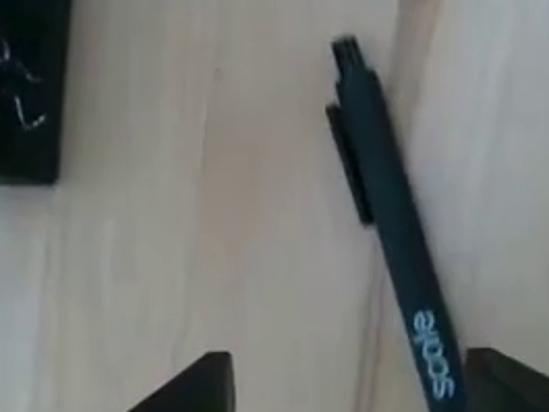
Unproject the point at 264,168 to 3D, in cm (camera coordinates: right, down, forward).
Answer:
(-0.3, -0.9, 16.5)

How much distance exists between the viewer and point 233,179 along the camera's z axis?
168mm

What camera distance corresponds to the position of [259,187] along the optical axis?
0.165 metres

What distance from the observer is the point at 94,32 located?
0.186m

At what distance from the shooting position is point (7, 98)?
178mm

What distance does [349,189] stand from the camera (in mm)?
156

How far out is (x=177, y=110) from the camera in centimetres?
17.5

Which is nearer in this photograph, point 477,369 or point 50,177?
point 477,369

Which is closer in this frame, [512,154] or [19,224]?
[512,154]

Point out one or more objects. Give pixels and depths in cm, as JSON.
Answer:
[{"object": "black pen", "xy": [396, 270], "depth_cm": 14.9}]

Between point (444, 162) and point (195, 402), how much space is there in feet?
0.289

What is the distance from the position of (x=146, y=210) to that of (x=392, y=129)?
0.220ft

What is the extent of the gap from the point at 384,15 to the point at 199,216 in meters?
0.065

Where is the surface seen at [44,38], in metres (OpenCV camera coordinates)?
(-0.063, -0.045, 0.187)

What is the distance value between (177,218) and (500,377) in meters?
0.101

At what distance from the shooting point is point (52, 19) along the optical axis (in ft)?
0.618

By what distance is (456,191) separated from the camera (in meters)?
0.148

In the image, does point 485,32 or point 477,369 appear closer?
point 477,369
